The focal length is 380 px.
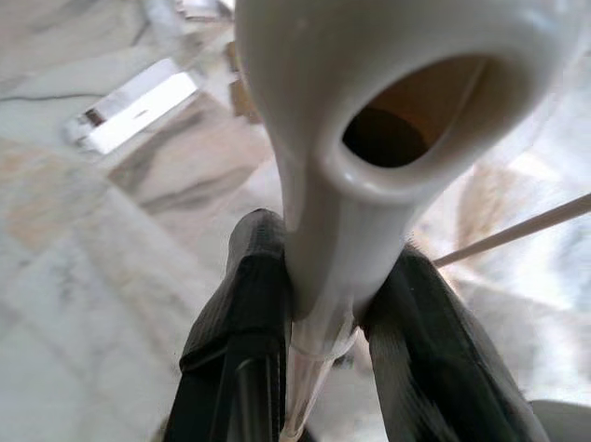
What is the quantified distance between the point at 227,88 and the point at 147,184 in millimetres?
304

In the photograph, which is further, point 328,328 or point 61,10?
point 61,10

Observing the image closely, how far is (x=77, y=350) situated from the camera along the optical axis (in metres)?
0.795

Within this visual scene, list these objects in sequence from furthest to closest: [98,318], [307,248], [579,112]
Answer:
1. [579,112]
2. [98,318]
3. [307,248]

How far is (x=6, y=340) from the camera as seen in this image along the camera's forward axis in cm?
80.3

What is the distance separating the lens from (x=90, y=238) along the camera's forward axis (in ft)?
2.706

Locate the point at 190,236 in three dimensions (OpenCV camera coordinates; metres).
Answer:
(-0.232, 0.034, 0.829)

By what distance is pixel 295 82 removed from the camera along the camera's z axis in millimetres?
53

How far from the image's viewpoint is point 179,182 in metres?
0.853

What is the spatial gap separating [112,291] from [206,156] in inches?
14.25

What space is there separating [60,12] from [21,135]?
13.16 inches

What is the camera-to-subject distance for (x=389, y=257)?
6.6 centimetres

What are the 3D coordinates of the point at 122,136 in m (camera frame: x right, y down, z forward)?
(-0.395, -0.194, 0.852)

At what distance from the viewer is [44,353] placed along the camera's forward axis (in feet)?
2.623

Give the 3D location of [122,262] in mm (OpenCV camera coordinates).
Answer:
(-377, 91, 816)

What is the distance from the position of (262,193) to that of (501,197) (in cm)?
57.8

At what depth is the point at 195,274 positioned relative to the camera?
31.88 inches

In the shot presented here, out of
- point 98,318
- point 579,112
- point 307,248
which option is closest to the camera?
point 307,248

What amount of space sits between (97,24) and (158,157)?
1.289 feet

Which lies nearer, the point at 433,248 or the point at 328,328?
the point at 328,328

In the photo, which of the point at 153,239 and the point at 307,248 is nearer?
the point at 307,248

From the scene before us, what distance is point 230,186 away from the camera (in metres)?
0.861

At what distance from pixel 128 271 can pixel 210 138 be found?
353 mm
